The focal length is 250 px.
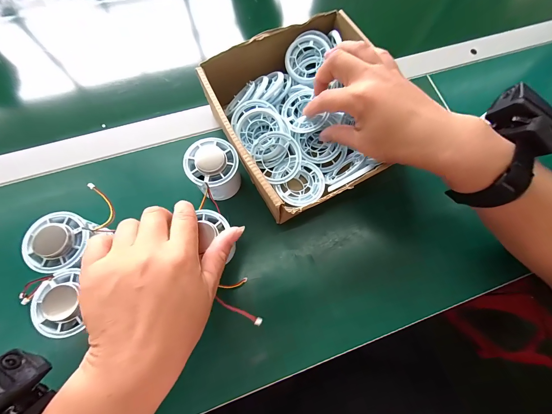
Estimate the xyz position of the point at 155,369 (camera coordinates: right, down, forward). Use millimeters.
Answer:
(-78, 106, 166)

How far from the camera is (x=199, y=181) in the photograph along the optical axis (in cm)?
25.8

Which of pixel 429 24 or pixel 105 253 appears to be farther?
pixel 429 24

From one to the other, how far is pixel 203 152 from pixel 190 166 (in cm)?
2.0

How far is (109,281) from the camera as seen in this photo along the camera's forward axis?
0.17 metres

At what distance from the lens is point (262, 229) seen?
0.30 m

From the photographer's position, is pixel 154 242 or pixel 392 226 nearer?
pixel 154 242

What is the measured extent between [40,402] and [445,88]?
54.3 centimetres

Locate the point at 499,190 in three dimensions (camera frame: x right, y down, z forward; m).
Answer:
(0.186, -0.014, 0.205)

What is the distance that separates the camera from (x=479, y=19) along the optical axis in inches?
26.85

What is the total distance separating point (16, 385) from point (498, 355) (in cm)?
114.1

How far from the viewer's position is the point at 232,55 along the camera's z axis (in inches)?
11.79

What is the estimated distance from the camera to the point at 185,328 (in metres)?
0.18

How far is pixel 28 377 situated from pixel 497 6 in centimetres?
107.2

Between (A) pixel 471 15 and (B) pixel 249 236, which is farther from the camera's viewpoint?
(A) pixel 471 15

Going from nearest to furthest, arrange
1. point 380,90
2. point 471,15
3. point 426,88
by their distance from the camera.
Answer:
point 380,90 < point 426,88 < point 471,15

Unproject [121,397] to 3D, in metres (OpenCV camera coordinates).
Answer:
(-0.094, 0.117, 0.157)

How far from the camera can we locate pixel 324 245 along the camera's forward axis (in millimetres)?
294

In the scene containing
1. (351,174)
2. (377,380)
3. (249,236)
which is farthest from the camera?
(377,380)

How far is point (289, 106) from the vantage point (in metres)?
0.31

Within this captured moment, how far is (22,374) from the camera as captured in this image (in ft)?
0.55

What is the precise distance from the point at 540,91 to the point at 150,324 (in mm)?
793

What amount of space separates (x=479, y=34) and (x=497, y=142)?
0.77 meters
